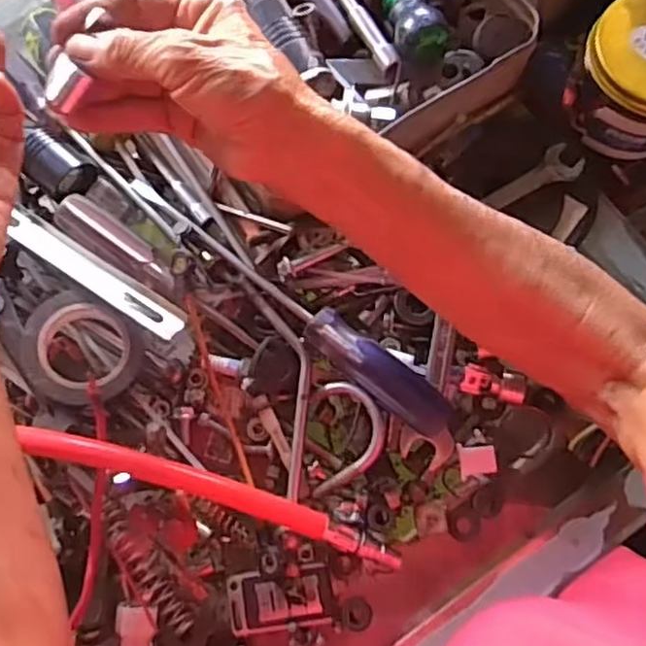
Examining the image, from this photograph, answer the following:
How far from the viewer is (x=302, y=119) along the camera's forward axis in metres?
0.308

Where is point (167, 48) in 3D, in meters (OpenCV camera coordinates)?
(-0.069, -0.122, 0.303)

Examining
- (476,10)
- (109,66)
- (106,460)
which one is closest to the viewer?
(109,66)

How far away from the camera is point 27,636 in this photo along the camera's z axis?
30.8 centimetres

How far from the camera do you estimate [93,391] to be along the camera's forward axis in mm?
375

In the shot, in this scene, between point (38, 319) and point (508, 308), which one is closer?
point (508, 308)

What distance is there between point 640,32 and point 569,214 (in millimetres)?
110

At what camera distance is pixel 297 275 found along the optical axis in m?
0.419

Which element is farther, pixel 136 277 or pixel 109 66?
pixel 136 277

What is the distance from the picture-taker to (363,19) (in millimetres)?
431

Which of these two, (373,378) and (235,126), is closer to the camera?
(235,126)

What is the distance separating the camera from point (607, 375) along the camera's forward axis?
13.42 inches

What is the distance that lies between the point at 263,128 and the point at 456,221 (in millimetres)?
99

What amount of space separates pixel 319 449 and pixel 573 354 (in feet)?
0.496

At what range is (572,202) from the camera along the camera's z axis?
0.440 m

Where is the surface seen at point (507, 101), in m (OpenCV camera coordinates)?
(0.120, -0.144, 0.454)

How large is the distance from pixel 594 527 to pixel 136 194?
0.333 meters

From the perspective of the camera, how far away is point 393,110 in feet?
1.335

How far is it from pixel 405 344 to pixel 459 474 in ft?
0.265

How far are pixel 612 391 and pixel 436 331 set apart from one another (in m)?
0.102

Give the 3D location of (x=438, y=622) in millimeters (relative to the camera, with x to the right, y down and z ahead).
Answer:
(65, 168, 398)

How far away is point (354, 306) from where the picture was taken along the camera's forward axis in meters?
0.423

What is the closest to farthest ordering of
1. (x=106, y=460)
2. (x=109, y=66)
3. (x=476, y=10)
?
1. (x=109, y=66)
2. (x=106, y=460)
3. (x=476, y=10)
